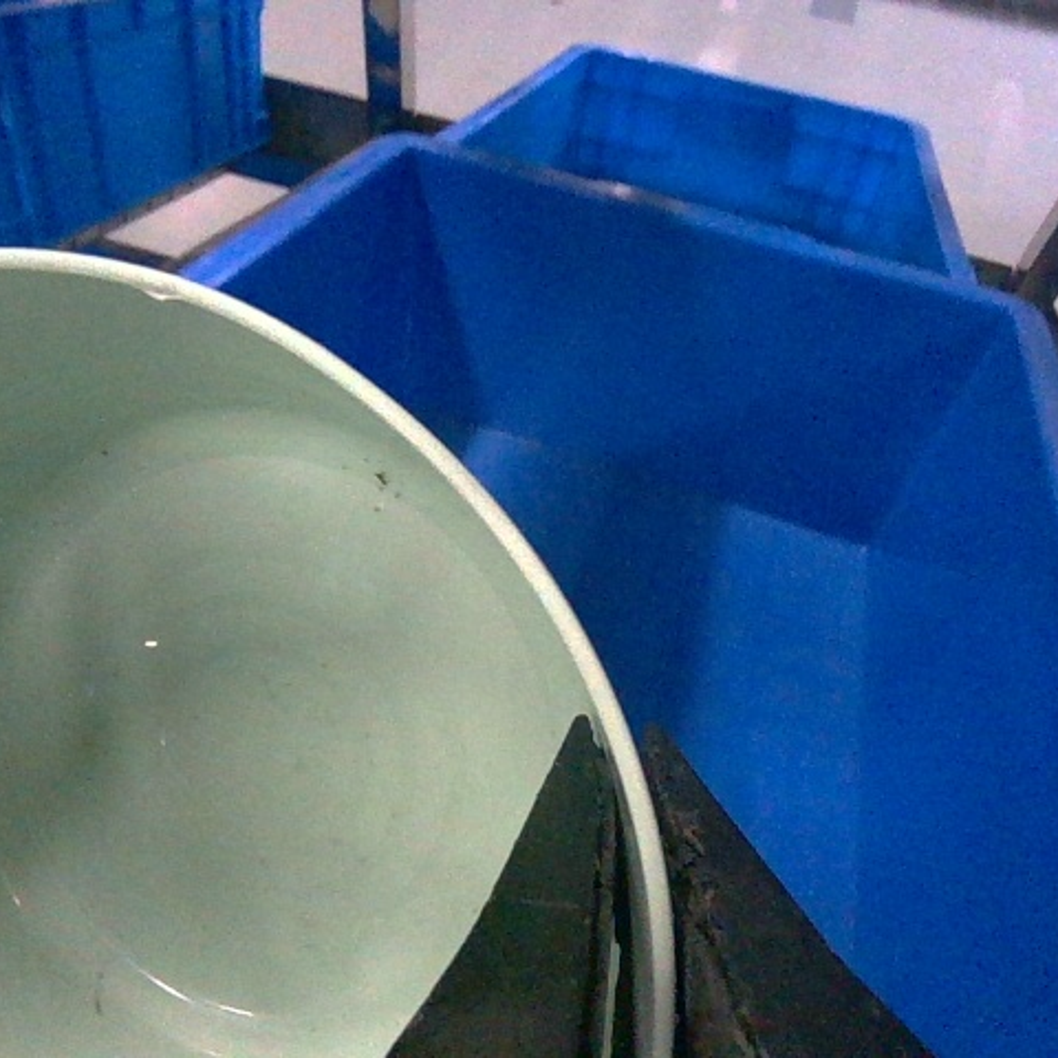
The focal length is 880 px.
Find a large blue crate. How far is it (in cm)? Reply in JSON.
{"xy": [838, 175], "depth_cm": 81.9}
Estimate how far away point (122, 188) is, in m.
0.746
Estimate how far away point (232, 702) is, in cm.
12.1
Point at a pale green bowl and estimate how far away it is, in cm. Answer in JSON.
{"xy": [201, 684], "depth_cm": 12.2}
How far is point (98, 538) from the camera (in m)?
0.120
